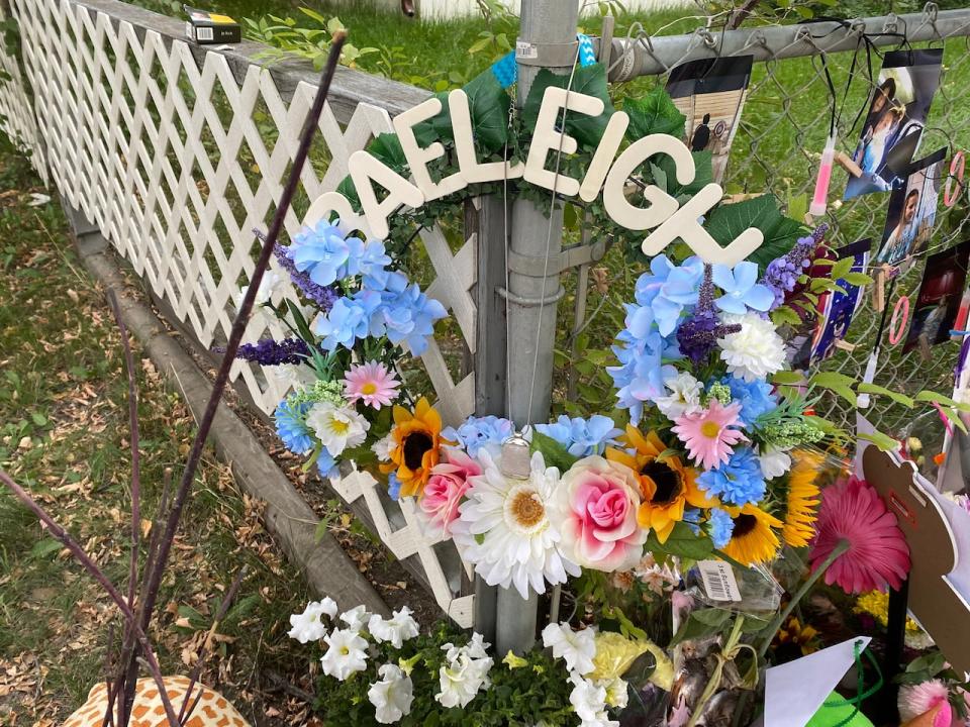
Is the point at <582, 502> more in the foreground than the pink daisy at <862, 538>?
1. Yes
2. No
1
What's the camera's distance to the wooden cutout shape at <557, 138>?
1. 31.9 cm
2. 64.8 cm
2
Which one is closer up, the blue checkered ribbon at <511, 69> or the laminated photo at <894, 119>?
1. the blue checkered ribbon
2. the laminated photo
1
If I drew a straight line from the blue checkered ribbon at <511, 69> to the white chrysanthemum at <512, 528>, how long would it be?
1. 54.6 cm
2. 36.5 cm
2
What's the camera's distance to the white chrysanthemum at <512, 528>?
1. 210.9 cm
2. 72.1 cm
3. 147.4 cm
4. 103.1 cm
2
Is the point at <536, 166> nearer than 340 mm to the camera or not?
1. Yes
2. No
2
